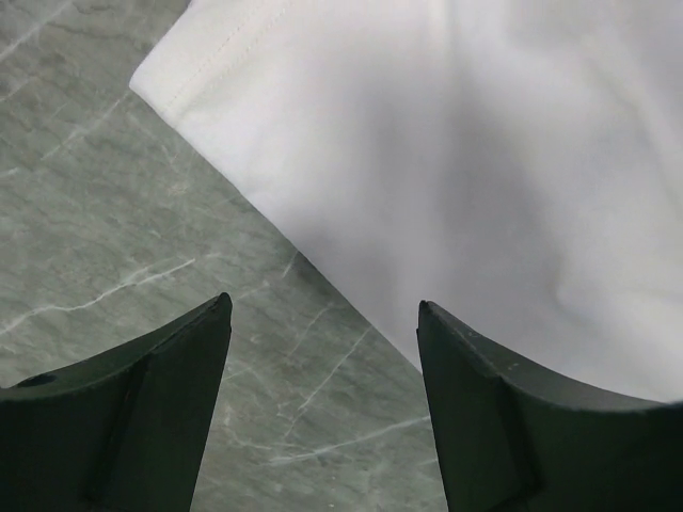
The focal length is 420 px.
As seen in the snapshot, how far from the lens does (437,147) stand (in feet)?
0.51

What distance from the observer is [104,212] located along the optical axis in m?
0.19

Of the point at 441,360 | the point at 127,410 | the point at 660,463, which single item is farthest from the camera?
the point at 441,360

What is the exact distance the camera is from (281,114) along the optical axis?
0.16m

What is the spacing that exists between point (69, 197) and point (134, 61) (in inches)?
2.84

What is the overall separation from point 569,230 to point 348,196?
8.7 centimetres

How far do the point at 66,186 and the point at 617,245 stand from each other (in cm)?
23.3

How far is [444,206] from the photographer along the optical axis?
0.16m

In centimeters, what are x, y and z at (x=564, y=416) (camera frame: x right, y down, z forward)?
(2.8, 2.0, 5.2)

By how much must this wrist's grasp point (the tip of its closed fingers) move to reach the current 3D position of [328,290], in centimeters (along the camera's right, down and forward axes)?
(0.1, -0.3, 3.9)

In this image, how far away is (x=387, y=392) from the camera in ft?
0.69

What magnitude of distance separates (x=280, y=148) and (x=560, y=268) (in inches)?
4.80

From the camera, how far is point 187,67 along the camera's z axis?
0.15 metres

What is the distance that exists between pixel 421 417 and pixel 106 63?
0.21m

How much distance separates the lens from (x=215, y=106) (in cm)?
16.0

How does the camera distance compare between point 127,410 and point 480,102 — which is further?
point 480,102

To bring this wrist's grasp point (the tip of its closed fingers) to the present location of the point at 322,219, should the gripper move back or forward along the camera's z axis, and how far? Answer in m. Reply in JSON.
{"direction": "forward", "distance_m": 0.025}

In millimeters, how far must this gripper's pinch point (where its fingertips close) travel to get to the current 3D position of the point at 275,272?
47

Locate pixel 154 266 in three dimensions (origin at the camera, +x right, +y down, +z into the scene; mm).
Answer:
(-88, 3, 197)

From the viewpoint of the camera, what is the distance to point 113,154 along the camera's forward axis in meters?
0.17

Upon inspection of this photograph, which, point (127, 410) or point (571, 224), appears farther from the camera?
point (571, 224)

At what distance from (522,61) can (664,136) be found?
0.06 metres

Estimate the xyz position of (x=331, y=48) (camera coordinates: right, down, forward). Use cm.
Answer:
(-0.3, -7.4, 14.5)

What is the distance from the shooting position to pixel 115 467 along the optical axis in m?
0.07

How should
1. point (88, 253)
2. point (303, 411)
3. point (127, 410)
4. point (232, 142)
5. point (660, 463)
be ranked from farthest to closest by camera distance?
point (303, 411) → point (88, 253) → point (232, 142) → point (127, 410) → point (660, 463)

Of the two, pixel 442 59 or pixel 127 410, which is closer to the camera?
pixel 127 410

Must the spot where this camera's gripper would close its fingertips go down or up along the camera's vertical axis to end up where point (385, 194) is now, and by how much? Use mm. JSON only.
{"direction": "up", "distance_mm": 43}
